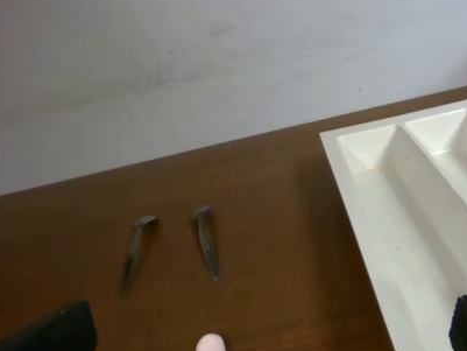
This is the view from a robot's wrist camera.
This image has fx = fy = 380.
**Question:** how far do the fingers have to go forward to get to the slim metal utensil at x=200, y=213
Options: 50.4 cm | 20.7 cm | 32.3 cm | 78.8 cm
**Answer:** 32.3 cm

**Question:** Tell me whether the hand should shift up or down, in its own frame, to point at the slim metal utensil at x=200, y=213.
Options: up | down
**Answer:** down

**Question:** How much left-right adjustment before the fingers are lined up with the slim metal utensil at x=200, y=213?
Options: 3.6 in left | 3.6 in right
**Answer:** 3.6 in left

